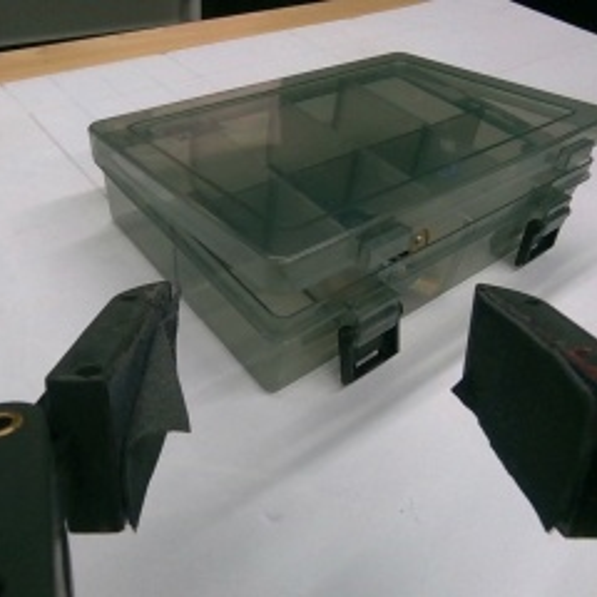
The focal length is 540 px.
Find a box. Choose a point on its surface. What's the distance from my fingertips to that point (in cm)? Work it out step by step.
Where the fingertips would meet: pixel (315, 334), depth ≈ 11.4 cm
Box: pixel (344, 167), depth ≈ 24.5 cm
Forward = object depth - fingertip depth = 24.5 - 11.4 = 13.1 cm
Right of the fingertips ≈ 2.4 cm
Down from the fingertips ≈ -6.7 cm
Straight-line distance = √(forward² + right² + down²) = √(13.1² + 2.4² + (-6.7)²) = 14.9 cm
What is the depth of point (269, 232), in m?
0.16
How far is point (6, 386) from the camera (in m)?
0.19
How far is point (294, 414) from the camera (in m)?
0.19
